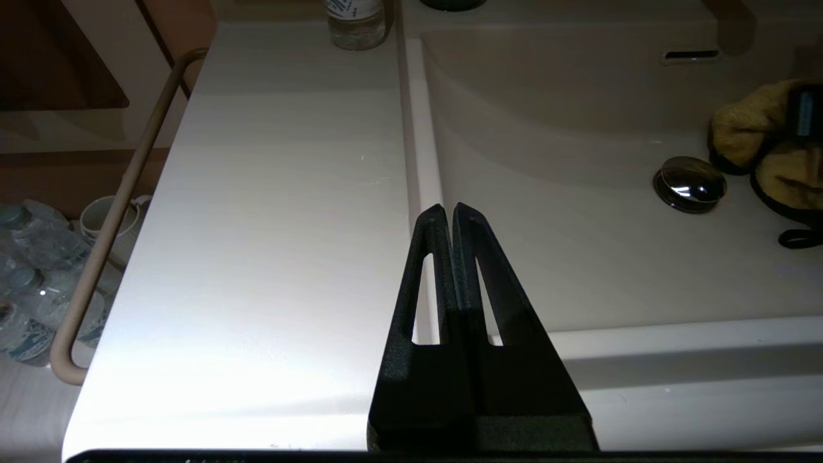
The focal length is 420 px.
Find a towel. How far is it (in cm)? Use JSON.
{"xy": [765, 142], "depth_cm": 47.0}
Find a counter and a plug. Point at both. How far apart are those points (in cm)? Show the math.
Counter: pixel (269, 226), depth: about 39.8 cm
Plug: pixel (690, 184), depth: about 45.9 cm
Difference in the image plane: about 44.9 cm
Depth difference = 45.9 - 39.8 = 6.1 cm
Distance = sqrt(difference in the image plane^2 + depth difference^2) = sqrt(44.9^2 + 6.1^2) = 45.3 cm
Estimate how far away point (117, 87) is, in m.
0.696
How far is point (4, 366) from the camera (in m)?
0.984
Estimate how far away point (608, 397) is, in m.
0.268
